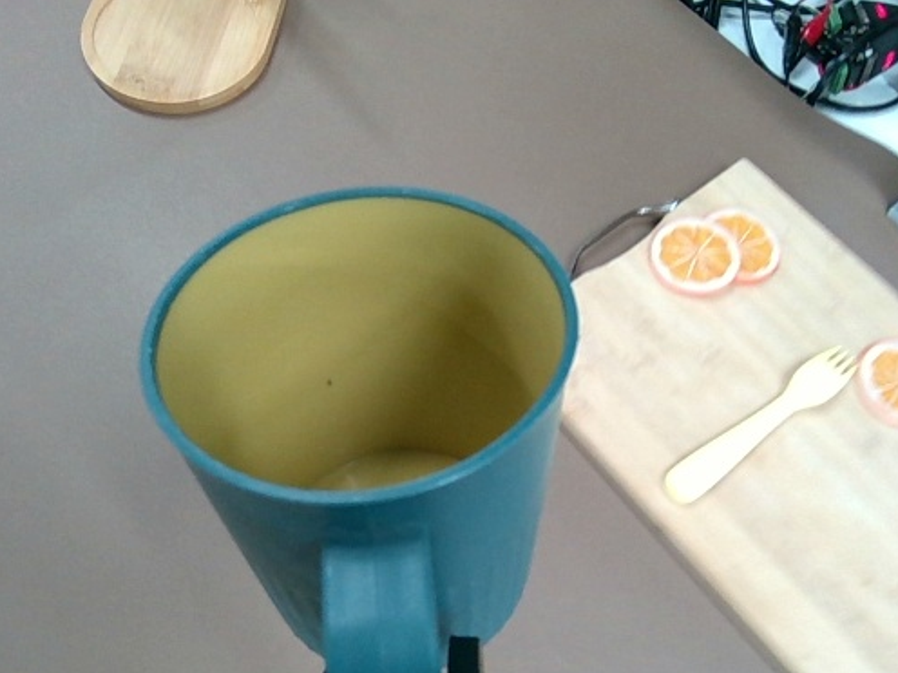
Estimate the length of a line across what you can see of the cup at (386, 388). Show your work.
Physical size ~ 11.0 cm
Endpoints: (277, 207), (516, 604)
Size in pixels = sqrt((516 - 277)**2 + (604 - 207)**2) = 463 px
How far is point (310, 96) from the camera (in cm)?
51.9
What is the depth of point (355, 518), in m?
0.116
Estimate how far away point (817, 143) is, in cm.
53.3
